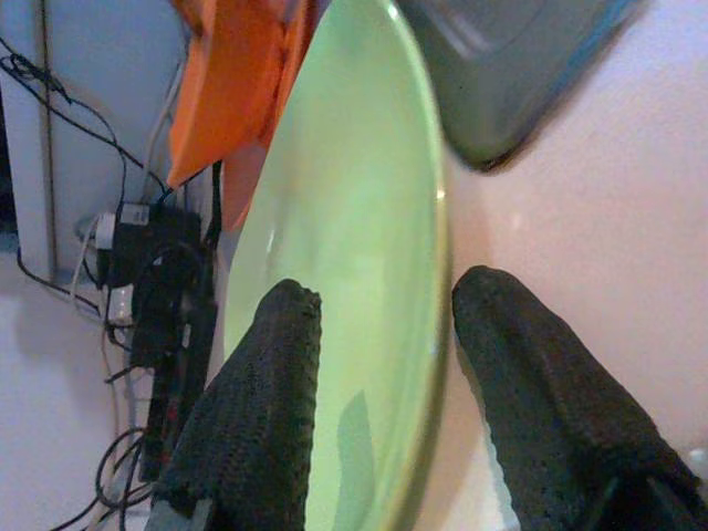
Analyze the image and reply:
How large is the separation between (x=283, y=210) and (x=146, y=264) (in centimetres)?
38.8

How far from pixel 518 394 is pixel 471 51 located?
9.4cm

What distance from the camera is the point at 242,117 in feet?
0.97

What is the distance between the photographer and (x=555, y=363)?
0.07 meters

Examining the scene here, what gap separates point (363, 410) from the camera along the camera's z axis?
0.14 meters

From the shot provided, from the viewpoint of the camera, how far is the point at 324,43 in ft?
0.60

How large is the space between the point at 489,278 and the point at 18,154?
2.103ft

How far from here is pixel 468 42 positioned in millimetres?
122

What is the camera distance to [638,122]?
8.1 centimetres

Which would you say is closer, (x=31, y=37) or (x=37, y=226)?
(x=31, y=37)

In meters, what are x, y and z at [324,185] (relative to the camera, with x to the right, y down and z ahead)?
(-0.016, -0.039, 0.205)

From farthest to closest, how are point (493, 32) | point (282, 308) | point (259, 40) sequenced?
point (259, 40) → point (493, 32) → point (282, 308)

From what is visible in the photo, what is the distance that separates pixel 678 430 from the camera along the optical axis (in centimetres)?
6.7

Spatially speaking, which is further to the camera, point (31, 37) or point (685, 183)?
point (31, 37)

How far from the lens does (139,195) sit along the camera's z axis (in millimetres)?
617

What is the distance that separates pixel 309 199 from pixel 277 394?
165 mm

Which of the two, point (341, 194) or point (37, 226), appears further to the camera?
point (37, 226)

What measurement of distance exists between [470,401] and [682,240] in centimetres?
5.3

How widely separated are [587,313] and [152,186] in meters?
0.63

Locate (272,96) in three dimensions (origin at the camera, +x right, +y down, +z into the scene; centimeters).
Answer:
(-5.9, -12.0, 30.5)

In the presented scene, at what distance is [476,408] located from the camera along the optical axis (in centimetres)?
9.9

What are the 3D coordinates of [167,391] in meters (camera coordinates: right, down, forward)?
(-0.204, 0.128, 0.473)

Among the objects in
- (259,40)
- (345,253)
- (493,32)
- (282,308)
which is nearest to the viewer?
(282,308)
